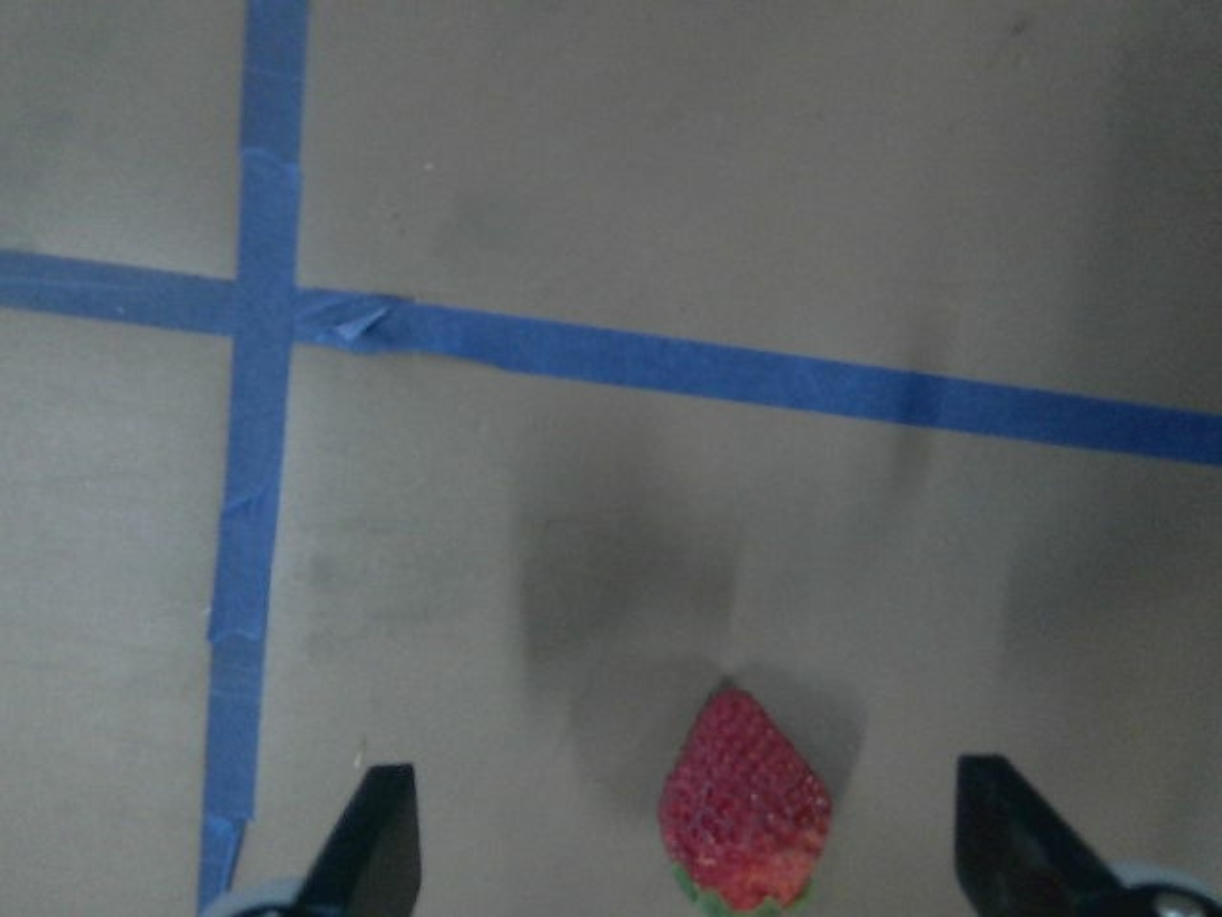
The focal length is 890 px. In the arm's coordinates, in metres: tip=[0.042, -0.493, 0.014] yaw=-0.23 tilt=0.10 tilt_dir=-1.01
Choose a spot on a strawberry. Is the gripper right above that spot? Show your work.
Strawberry: at (745, 810)
Spot straight below the gripper: (677, 768)
Offset right in the image ≈ 0.010 m
Offset up in the image ≈ -0.003 m
Image right, in the arm's axes = (cos(yaw), sin(yaw)) = (cos(-0.23), sin(-0.23)) = (0.974, -0.228)
Image up, in the arm's axes = (-sin(yaw), cos(yaw)) = (0.228, 0.974)
Move = offset right × image right + offset up × image up = 0.010 × (0.974, -0.228) + (-0.003) × (0.228, 0.974) = (0.009, -0.005) m
New position = tip + move = (0.042, -0.493) + (0.009, -0.005) = (0.051, -0.498) m
Distance to move = √(0.009² + (-0.005)²) = 0.010 m
Lined up (within 0.02 m)? 0.010 < 0.02, so yes
